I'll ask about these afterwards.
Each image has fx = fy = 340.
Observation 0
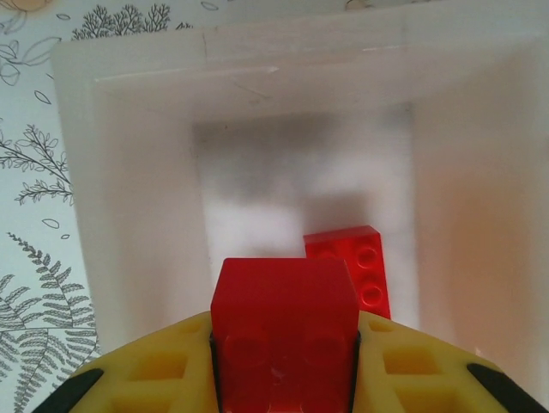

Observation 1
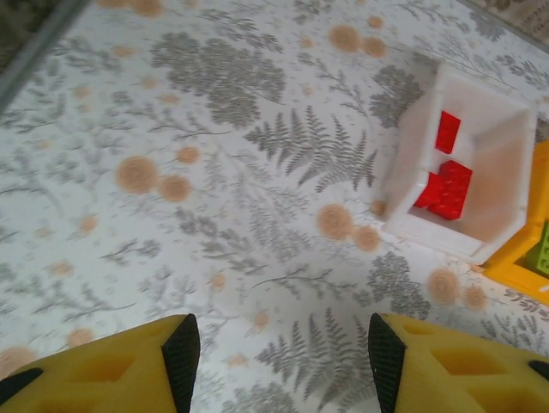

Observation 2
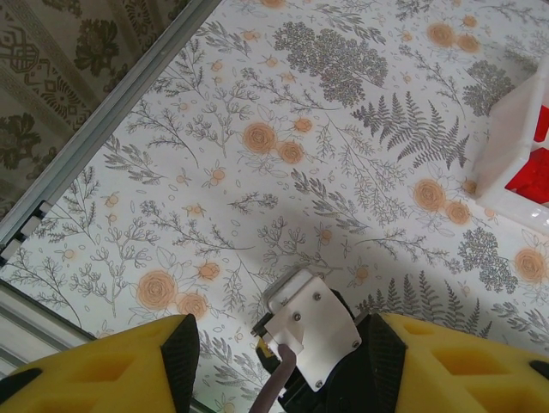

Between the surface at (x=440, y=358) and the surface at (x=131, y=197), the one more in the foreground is the surface at (x=440, y=358).
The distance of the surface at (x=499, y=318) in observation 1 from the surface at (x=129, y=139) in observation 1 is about 46.2 centimetres.
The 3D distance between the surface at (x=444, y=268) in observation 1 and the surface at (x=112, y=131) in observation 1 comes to 39.8 centimetres.
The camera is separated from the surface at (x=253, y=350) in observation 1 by 33.0 centimetres.
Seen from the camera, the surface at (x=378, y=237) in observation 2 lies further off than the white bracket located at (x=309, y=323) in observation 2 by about 15.2 centimetres.
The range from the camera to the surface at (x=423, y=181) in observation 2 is 40.8 centimetres.
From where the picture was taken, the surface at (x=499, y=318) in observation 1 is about 38.7 centimetres away.
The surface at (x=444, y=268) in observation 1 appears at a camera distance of 38.6 centimetres.
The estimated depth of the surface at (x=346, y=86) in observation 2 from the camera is 42.7 centimetres.
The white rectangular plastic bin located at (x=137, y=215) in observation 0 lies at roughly 9.7 centimetres from the camera.
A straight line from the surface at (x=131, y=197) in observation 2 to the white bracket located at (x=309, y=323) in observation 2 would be 24.0 centimetres long.
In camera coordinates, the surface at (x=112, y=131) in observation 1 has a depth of 34.8 centimetres.
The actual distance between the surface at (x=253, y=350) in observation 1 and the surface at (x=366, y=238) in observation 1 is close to 17.0 centimetres.
